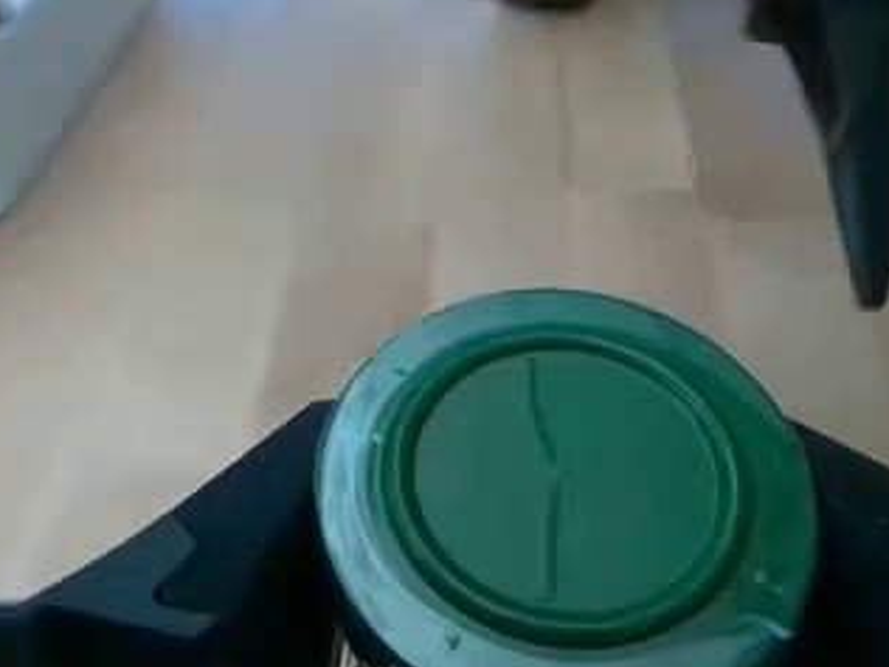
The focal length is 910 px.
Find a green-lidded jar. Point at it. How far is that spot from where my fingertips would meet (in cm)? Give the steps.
Where the fingertips would meet: at (514, 447), depth ≈ 11.0 cm
Green-lidded jar: at (564, 510), depth ≈ 7.9 cm
Ahead = object depth − fingertip depth = 7.9 − 11.0 = -3.1 cm
Right of the fingertips ≈ 0.1 cm
Down from the fingertips ≈ 0.0 cm
Total distance = √(ahead² + right² + down²) = √((-3.1)² + 0.1² + 0.0²) = 3.1 cm
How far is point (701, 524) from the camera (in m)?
0.08
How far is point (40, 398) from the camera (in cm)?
27.1
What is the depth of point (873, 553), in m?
0.07
